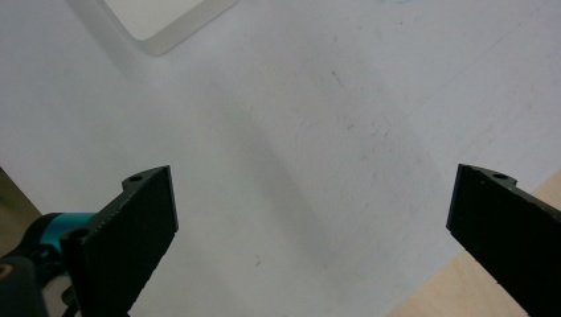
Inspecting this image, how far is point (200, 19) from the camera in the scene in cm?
20.4

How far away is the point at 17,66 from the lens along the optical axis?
0.203 metres

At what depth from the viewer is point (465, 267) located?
0.239 meters

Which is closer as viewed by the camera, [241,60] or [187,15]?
[187,15]

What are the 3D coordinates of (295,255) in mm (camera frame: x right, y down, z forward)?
(12, 76, 224)

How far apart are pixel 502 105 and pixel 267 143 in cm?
20.1

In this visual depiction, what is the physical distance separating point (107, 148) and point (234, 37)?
0.411ft

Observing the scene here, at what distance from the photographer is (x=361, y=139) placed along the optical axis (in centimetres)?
22.8

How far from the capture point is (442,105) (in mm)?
235

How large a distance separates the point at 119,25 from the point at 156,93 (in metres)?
0.056

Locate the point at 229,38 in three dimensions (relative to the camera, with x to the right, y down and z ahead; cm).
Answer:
(-3.8, -9.0, 21.7)

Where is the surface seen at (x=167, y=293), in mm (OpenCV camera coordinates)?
(-85, 102, 215)

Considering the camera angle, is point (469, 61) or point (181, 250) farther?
point (469, 61)

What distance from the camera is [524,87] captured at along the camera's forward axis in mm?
243

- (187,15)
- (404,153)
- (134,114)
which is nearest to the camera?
(187,15)

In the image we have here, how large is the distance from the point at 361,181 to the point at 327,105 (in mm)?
67

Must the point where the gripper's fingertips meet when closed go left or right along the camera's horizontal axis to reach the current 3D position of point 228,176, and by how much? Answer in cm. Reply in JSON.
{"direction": "left", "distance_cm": 4.8}

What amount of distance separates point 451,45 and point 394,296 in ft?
0.694

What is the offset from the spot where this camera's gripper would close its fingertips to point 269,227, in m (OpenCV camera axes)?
(-0.017, 0.047, 0.109)

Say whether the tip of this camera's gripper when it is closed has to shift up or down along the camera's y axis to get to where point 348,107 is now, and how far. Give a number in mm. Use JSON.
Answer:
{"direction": "up", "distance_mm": 46}

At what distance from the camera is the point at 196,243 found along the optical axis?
21.6 cm

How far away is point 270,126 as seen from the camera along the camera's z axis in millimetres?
221

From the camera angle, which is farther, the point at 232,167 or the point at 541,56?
the point at 541,56

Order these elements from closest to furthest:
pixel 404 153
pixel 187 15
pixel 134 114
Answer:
pixel 187 15, pixel 134 114, pixel 404 153

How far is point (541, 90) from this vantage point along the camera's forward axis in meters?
0.245

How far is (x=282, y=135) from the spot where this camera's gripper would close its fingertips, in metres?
0.113

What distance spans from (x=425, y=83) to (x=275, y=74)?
0.123m
